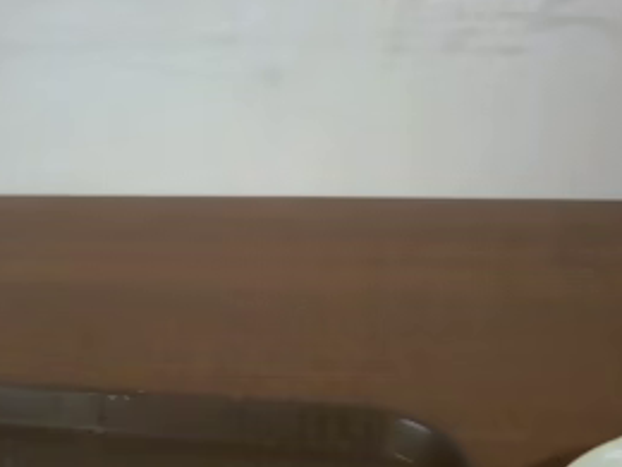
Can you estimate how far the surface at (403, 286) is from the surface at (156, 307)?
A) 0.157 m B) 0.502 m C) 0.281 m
A)
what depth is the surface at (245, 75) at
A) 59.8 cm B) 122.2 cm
A)
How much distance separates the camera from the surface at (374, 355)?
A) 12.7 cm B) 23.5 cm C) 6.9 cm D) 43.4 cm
D)
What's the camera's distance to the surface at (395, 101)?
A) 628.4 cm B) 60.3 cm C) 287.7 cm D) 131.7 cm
B)
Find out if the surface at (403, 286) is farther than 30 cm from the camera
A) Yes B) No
A)
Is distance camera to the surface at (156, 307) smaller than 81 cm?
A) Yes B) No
A)
